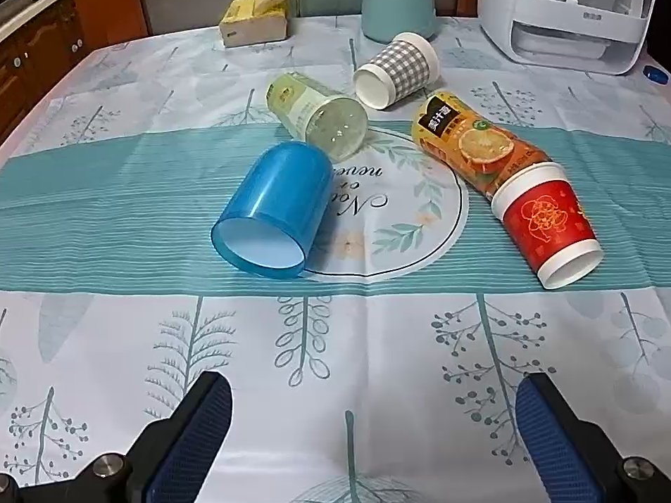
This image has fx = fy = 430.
[request] After swapping the red paper cup at <537, 209> with the blue cup at <267, 228>, is the red paper cup at <537, 209> on the right or left side of the blue cup at <267, 228>, as seen by the camera?
[reply] left
[request] Mirror the photo across its vertical centre line. From the blue cup at <267, 228>, which way is the red paper cup at <537, 209> now, left or right?
[reply] left
